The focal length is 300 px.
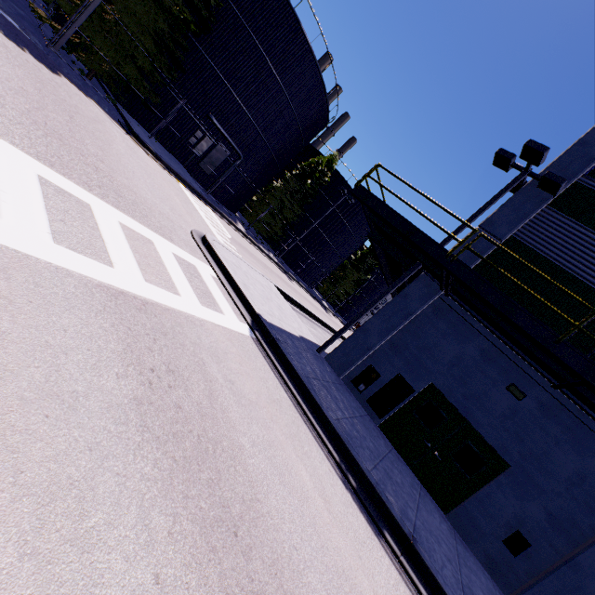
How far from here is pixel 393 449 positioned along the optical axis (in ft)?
32.0

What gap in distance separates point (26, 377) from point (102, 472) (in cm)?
96

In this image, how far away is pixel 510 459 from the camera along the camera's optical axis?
8.59 m

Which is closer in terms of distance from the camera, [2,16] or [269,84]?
[2,16]

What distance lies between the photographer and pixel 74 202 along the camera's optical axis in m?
5.07

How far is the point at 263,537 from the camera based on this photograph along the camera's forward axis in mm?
3100

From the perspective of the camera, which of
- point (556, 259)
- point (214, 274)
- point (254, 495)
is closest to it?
point (254, 495)

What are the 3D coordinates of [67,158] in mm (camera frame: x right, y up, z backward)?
(-4771, 2882, -6168)

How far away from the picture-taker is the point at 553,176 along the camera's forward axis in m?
9.67

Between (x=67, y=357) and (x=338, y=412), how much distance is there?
6384mm

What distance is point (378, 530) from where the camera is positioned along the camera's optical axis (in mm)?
5312

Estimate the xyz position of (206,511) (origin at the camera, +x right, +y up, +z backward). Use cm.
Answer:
(-85, -200, -278)

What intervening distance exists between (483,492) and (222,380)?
8.76 meters

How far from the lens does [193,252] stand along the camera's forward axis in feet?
28.4

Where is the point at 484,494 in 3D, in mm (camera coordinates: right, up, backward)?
(5402, -5670, -8578)

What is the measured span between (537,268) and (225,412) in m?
10.9

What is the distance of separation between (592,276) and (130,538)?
41.5 ft

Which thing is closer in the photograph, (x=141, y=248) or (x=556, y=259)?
(x=141, y=248)

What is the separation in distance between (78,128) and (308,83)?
19.0m

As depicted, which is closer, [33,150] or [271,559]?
[271,559]

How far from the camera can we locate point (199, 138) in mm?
20719

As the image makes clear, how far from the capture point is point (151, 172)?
39.4 feet

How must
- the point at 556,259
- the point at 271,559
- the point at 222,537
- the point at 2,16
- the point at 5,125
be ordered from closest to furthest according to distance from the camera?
the point at 222,537 < the point at 271,559 < the point at 5,125 < the point at 556,259 < the point at 2,16
